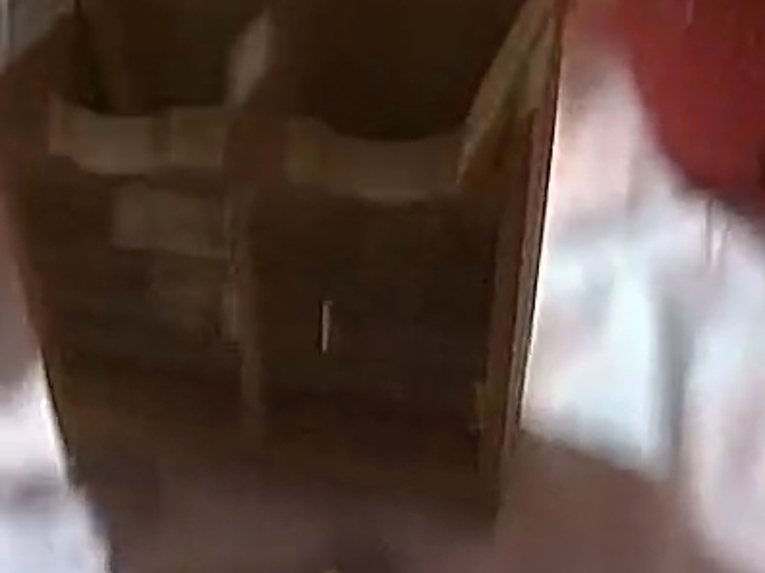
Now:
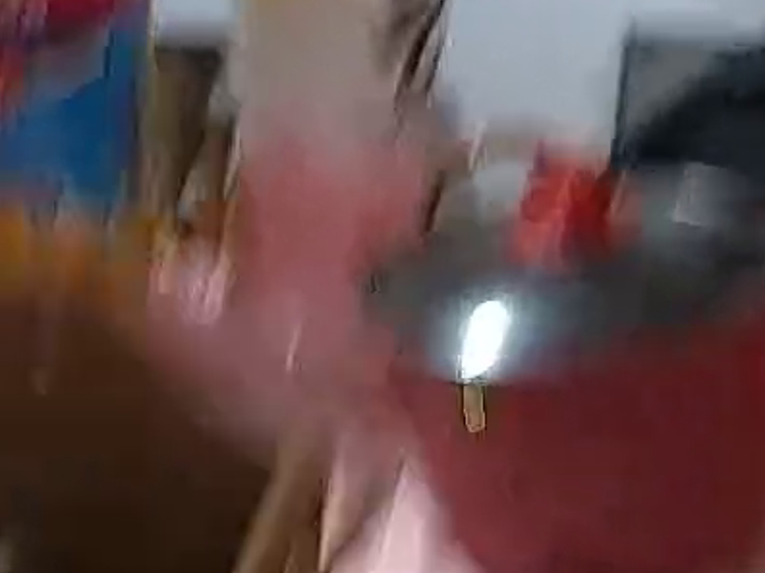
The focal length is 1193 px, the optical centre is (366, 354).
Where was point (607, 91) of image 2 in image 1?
out of view
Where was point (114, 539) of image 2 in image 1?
[369, 25]
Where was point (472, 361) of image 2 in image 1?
out of view
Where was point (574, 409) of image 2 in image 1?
out of view
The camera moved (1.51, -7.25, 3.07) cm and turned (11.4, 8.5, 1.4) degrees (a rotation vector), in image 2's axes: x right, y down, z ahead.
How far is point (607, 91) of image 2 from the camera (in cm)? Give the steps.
Same point in image 1: out of view, so can't triangulate
Depth ≈ 253.4 cm
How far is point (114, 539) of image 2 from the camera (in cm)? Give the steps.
Same point in image 1: (369, 25)
Lens distortion: too large to triangulate
Depth ≈ 29.7 cm
